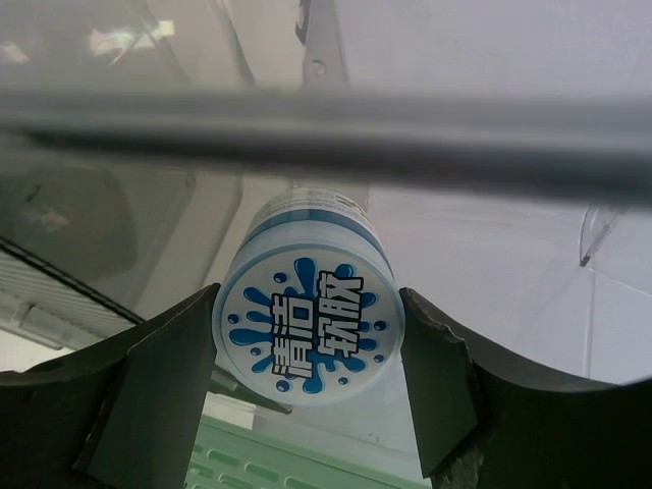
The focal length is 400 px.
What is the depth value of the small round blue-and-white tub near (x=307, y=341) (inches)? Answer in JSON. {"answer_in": 5.4}
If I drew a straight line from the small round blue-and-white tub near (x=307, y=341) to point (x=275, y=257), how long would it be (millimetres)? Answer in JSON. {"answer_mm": 33}
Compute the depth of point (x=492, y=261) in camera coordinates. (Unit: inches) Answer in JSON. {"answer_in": 11.4}
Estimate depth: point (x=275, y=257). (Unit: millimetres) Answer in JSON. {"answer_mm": 125}
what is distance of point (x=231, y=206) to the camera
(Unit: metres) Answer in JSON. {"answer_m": 0.420}
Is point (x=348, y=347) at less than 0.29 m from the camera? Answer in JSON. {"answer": true}
